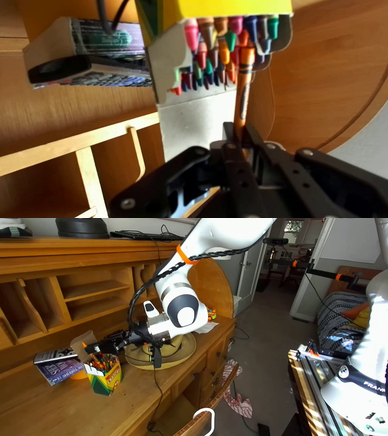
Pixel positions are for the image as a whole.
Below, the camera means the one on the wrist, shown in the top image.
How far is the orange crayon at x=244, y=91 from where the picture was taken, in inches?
5.5 in
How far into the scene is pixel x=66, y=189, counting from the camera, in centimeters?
29.5 cm
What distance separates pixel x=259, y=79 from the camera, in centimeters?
55.5 cm
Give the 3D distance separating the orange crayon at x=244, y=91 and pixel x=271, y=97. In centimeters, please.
43.8 cm
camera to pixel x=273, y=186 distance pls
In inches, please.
3.8 in
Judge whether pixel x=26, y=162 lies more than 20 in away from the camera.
no
